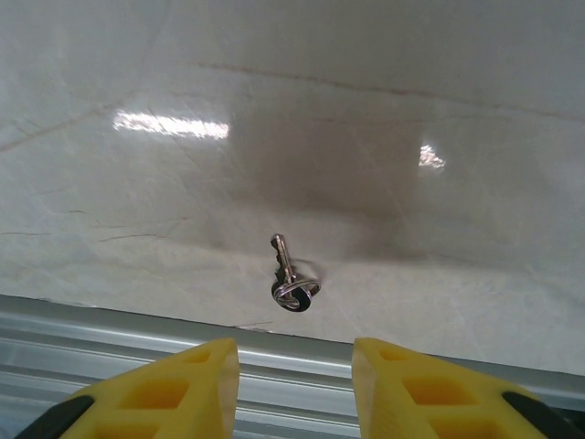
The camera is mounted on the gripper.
**Question:** Which would the camera see as farther away: the key at pixel (289, 272) or the aluminium rail at pixel (110, 330)?
**Answer:** aluminium rail

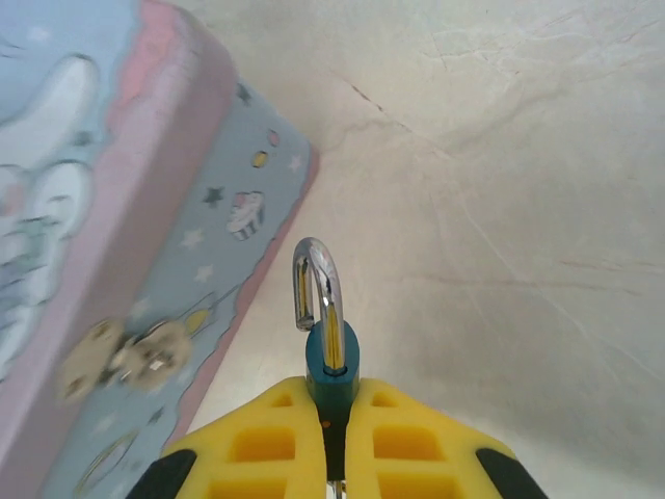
**Question:** Which would the camera see as farther away: the spot at pixel (123, 301) or the padlock at pixel (330, 379)?
**Answer:** spot at pixel (123, 301)

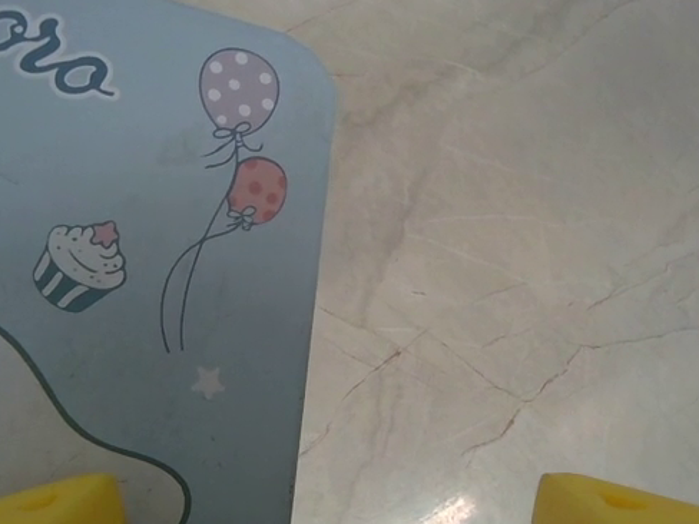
**Question:** Which would the camera see as farther away: the spot at pixel (328, 278) or the tin at pixel (86, 161)?
**Answer:** spot at pixel (328, 278)

